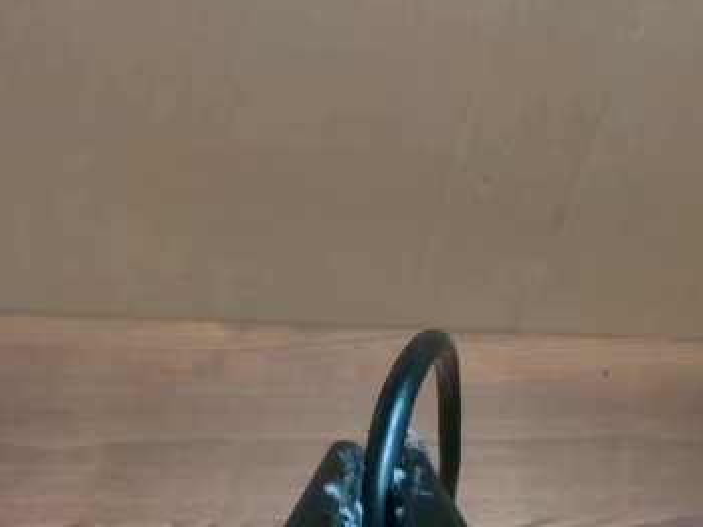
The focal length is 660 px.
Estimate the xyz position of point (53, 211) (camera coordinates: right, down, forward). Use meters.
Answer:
(-0.310, -0.055, 0.701)

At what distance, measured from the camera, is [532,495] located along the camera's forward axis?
2.241ft

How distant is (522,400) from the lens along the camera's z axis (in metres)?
0.776

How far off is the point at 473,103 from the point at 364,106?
109 millimetres

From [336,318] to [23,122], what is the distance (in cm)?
40.4

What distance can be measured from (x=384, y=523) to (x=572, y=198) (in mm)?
699

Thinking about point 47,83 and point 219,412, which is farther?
point 219,412

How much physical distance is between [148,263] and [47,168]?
148 millimetres

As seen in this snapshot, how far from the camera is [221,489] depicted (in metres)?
0.650

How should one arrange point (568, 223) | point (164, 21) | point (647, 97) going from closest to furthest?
point (164, 21)
point (647, 97)
point (568, 223)

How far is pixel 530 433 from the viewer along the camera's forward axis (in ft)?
2.431

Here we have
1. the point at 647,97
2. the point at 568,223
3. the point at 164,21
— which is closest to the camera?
the point at 164,21

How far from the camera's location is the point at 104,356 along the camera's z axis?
754mm

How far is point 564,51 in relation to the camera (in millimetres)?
612

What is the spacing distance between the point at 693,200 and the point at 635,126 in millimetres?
140

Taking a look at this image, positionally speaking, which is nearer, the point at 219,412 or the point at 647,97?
the point at 647,97

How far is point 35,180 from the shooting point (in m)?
0.676

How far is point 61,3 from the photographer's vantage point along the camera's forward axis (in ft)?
1.853

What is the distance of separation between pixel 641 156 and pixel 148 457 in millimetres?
603

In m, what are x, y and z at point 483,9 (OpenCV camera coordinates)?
(0.120, -0.231, 0.583)

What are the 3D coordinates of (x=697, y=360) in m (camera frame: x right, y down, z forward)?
(0.468, 0.131, 0.862)

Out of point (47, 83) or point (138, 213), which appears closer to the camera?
point (47, 83)

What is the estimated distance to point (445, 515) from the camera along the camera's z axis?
0.071m
